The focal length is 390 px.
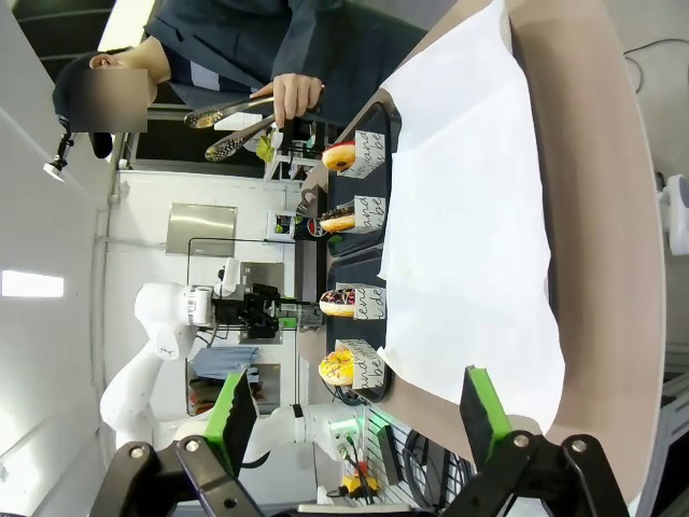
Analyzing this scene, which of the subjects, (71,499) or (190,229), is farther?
(190,229)

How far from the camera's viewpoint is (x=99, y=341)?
11.232ft

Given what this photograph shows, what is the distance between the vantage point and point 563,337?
0.927 ft

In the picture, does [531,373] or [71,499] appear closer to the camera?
[531,373]

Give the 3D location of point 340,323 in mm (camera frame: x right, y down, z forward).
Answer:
(4, 105, 776)

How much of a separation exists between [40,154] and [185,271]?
1.937 metres

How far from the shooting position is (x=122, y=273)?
365.9cm

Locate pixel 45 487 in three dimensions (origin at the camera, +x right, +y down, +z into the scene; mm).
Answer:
(-2326, 1718, 2124)

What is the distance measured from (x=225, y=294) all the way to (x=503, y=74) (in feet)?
1.972

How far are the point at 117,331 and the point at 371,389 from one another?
3826mm

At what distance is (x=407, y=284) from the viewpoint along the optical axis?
48.8 cm

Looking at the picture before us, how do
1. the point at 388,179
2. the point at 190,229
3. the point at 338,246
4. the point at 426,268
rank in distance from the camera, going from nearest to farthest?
1. the point at 426,268
2. the point at 388,179
3. the point at 338,246
4. the point at 190,229

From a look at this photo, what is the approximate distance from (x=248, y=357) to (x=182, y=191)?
1887 mm

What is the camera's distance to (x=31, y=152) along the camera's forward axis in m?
2.185

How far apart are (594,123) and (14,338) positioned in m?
3.157

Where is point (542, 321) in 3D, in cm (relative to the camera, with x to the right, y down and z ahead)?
(15.9, 4.0, 27.8)

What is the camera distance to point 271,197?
4.177 m

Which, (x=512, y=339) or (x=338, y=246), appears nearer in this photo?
(x=512, y=339)

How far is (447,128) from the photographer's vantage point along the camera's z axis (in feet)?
1.369

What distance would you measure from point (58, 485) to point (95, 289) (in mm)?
1960

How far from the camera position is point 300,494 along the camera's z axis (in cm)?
376.0

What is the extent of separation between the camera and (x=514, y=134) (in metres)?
0.309

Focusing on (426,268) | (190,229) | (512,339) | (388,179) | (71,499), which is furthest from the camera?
(190,229)
